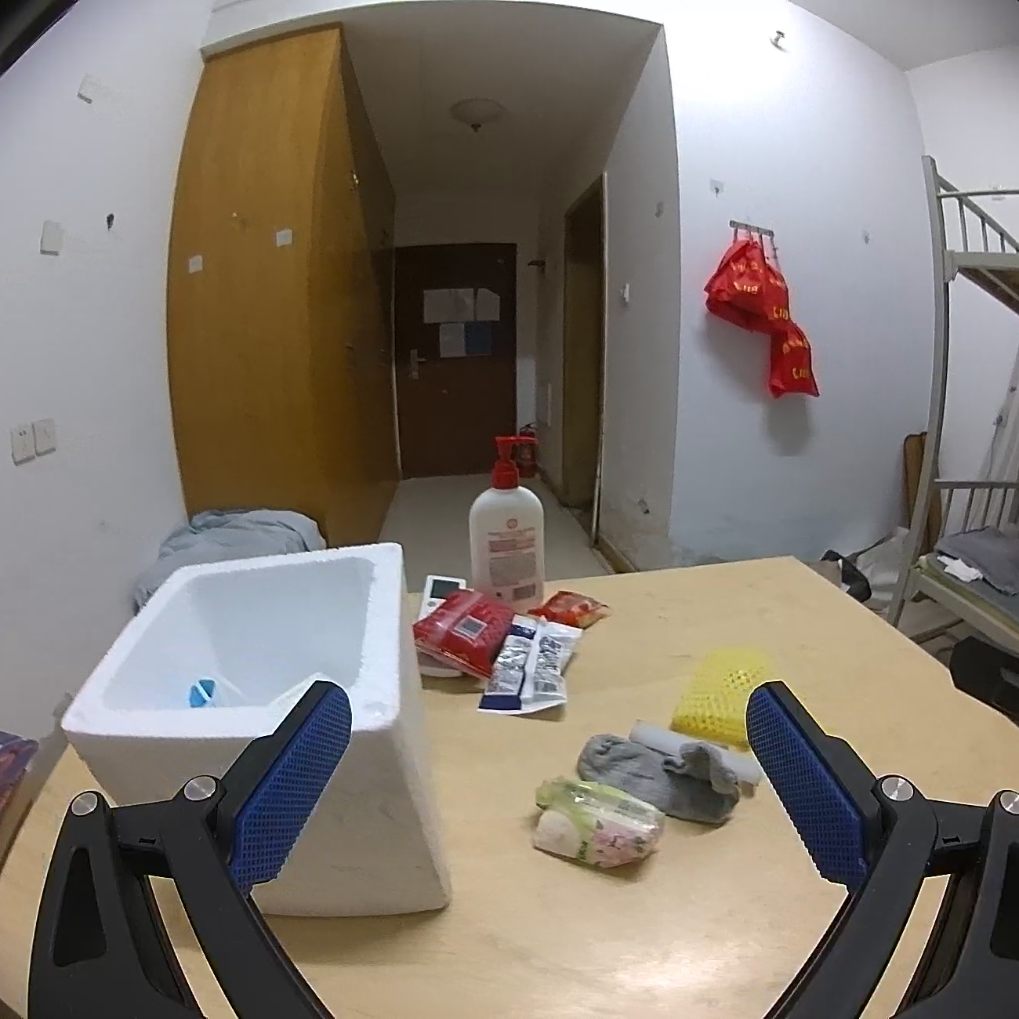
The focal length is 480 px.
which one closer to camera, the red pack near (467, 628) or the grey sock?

the grey sock

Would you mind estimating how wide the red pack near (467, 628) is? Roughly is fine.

7 centimetres

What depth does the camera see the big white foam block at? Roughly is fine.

29 centimetres

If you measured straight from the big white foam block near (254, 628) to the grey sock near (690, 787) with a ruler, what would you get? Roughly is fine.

32 centimetres

